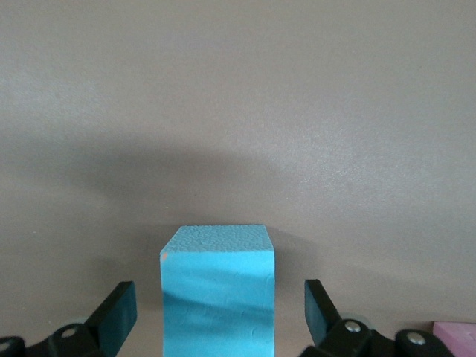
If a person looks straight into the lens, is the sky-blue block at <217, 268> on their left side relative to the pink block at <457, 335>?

no

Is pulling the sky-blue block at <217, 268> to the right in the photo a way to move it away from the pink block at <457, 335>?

no

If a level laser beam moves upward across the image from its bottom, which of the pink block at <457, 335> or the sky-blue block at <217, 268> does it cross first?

the pink block

